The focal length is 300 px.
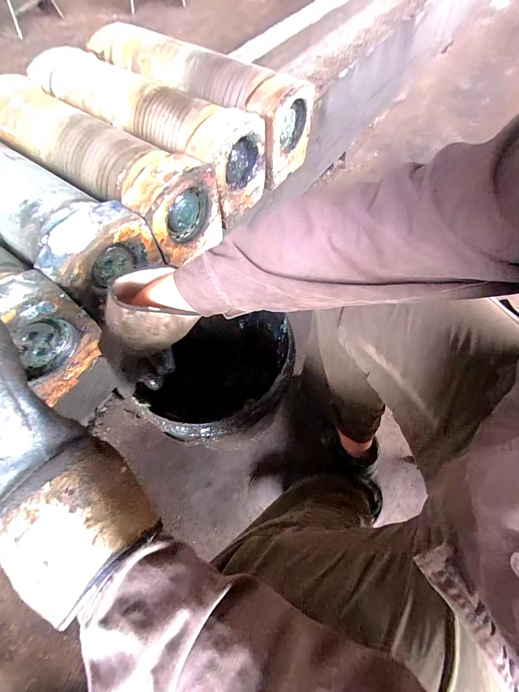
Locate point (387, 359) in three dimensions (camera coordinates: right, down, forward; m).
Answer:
(0.163, 0.018, 0.386)

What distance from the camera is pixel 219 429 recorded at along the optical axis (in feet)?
1.528

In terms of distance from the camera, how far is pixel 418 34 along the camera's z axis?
4.305 ft

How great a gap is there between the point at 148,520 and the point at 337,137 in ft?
4.491

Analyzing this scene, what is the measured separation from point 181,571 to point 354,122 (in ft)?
4.912

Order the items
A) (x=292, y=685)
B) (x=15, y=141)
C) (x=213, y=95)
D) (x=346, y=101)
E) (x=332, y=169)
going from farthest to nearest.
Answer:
(x=332, y=169)
(x=346, y=101)
(x=213, y=95)
(x=15, y=141)
(x=292, y=685)

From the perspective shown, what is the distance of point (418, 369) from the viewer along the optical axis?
376 millimetres

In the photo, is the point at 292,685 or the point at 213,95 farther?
the point at 213,95

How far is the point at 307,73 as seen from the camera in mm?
1303

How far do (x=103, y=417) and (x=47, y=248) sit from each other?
0.509 metres

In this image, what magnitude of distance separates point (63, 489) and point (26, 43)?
283.5 centimetres

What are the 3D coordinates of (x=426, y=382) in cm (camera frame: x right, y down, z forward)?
(20.8, 4.5, 37.7)

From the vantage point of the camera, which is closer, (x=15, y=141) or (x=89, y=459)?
(x=89, y=459)

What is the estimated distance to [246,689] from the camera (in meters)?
0.174

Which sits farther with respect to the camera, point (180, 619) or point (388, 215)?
point (388, 215)

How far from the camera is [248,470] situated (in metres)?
0.745

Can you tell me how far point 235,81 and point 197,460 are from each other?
2.800 feet

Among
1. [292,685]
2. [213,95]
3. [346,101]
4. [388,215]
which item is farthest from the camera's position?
[346,101]

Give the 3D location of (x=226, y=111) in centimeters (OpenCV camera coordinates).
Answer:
(-6.1, -43.2, 55.8)

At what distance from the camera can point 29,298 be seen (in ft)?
1.263

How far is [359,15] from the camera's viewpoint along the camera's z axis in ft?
5.081

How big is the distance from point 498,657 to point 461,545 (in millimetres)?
79

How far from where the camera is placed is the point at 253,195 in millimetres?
690
